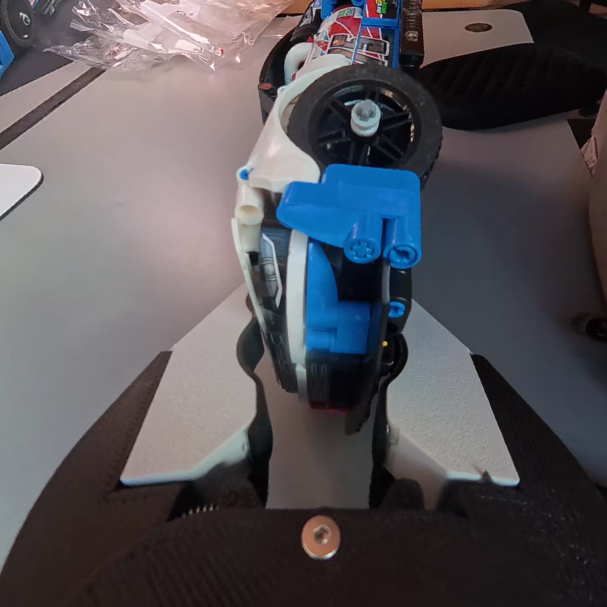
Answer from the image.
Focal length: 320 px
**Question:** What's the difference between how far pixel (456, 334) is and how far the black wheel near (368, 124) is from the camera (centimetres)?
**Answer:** 9.9 cm.

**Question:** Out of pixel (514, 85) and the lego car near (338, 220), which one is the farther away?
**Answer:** Pixel (514, 85).

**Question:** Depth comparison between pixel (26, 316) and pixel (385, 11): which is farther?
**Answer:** Pixel (26, 316).

